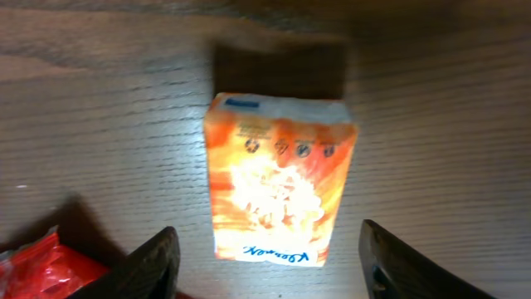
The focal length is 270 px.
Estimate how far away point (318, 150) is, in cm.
8.6
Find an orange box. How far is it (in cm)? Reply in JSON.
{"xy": [280, 139], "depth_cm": 8.5}
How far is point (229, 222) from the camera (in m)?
0.101
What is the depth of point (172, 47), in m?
0.099
